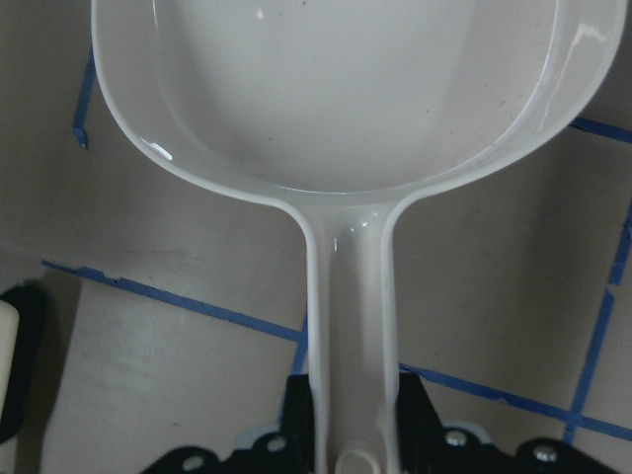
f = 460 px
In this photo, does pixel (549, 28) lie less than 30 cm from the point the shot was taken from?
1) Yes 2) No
1)
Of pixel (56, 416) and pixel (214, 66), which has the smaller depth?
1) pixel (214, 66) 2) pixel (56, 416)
1)
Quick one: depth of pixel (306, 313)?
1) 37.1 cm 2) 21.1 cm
1)
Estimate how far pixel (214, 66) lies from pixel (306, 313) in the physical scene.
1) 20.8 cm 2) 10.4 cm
1)
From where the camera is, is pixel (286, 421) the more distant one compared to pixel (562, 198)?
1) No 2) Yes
1)
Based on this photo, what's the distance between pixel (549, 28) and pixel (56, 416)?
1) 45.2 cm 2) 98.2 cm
1)
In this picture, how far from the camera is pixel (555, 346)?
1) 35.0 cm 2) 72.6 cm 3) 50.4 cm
1)
